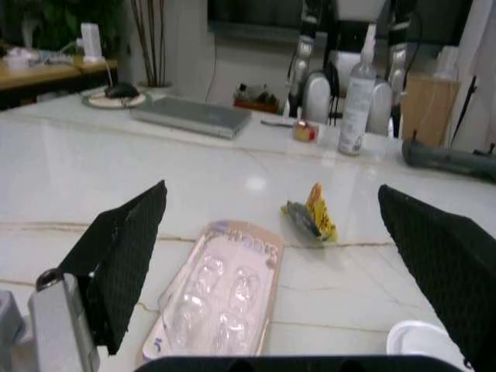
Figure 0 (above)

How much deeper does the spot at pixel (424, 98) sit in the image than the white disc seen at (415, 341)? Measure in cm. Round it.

That's about 153 cm.

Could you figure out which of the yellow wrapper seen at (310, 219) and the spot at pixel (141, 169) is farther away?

The spot at pixel (141, 169) is further away.

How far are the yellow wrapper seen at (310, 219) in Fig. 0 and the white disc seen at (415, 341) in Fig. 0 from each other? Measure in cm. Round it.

I get 14 cm.

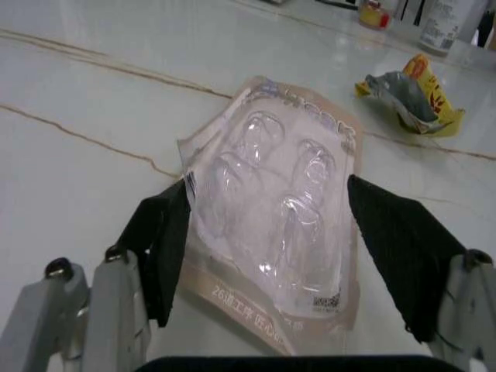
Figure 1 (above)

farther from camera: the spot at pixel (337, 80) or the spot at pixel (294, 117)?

It would be the spot at pixel (337, 80).

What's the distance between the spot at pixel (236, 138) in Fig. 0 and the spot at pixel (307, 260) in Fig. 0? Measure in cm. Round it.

Just about 37 cm.

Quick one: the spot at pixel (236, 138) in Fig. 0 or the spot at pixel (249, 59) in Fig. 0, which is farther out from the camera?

Probably the spot at pixel (249, 59) in Fig. 0.

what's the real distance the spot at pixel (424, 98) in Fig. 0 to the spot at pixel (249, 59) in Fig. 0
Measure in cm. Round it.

Approximately 141 cm.

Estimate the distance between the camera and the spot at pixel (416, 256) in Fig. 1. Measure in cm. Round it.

The depth is 8 cm.

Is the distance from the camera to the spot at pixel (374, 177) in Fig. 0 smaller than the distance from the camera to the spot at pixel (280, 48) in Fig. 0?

Yes.

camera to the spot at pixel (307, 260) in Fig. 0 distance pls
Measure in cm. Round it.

Maybe 33 cm.

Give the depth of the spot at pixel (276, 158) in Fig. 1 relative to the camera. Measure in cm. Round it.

18 cm or so.

